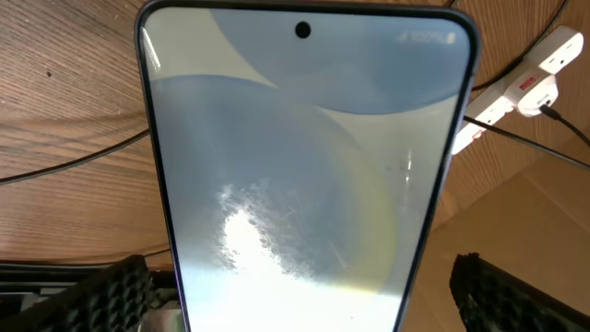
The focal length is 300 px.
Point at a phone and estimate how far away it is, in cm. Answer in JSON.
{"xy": [308, 93], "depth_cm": 6.7}
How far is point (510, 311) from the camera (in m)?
0.07
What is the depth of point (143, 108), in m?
0.25
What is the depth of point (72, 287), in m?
0.07
